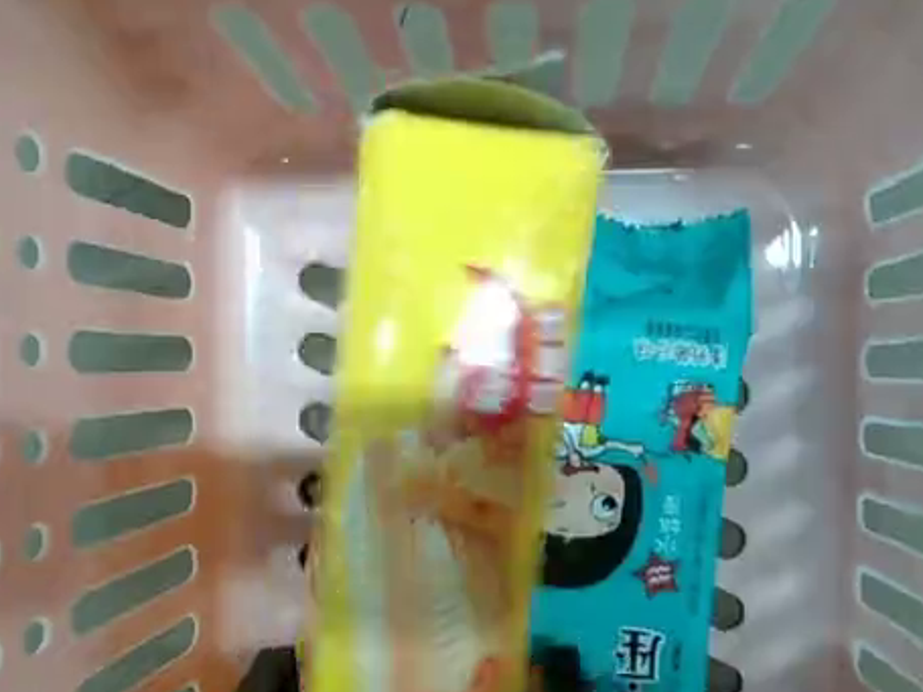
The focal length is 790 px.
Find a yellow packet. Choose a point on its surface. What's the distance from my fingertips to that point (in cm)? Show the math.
Where the fingertips would meet: pixel (426, 676), depth ≈ 15.6 cm
Yellow packet: pixel (449, 461), depth ≈ 10.6 cm
Forward = object depth − fingertip depth = 10.6 − 15.6 = -5.0 cm
Right of the fingertips ≈ 0.6 cm
Down from the fingertips ≈ -4.6 cm
Total distance = √(forward² + right² + down²) = √((-5.0)² + 0.6² + (-4.6)²) = 6.8 cm
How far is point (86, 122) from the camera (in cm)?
14.5
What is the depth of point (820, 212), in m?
0.18
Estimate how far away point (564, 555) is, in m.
0.16
